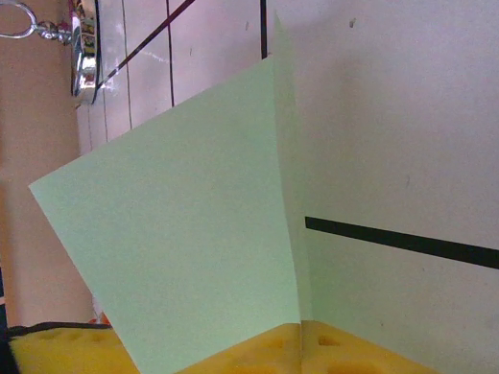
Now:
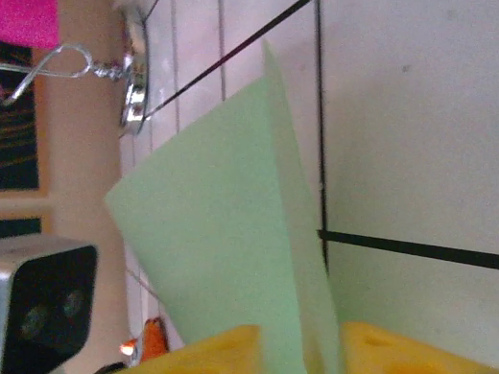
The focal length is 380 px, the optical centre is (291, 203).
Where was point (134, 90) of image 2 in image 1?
[85, 55]
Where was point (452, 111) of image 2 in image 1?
[399, 70]
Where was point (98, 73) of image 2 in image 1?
[45, 34]
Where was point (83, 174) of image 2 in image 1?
[37, 146]
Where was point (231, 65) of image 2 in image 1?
[178, 24]
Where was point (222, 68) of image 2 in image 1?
[169, 28]
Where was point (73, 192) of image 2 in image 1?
[27, 166]
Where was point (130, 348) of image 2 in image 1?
hidden
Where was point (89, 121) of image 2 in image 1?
[42, 89]
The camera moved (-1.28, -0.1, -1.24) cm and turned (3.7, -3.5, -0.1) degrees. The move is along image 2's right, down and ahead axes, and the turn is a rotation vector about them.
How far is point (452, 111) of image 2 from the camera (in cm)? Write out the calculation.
In image 1: (399, 70)
Lens distortion: small
Corrected for the turn = (399, 70) rotated by (-3.7, 3.5, 0.1) degrees = (422, 95)
Parallax in x = 422 − 452 = -30 px
Pixels from centre = 422 − 291 = 131 px
Depth = (focal length × move right − pixels from centre × move ahead) ÷ parallax = (380 × (-1.28) − 131 × (-1.24)) ÷ (-30) = (-486.4 − (-162.44)) ÷ (-30) = -323.96 ÷ (-30) = 10.8 cm
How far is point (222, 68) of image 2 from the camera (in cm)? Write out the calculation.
In image 1: (169, 28)
Lens distortion: small
Corrected for the turn = (169, 28) rotated by (-3.7, 3.5, 0.1) degrees = (197, 59)
Parallax in x = 197 − 222 = -25 px
Pixels from centre = 197 − 291 = -94 px
Depth = (focal length × move right − pixels from centre × move ahead) ÷ parallax = (380 × (-1.28) − (-94) × (-1.24)) ÷ (-25) = (-486.4 − 116.56) ÷ (-25) = -602.96 ÷ (-25) = 24.1 cm
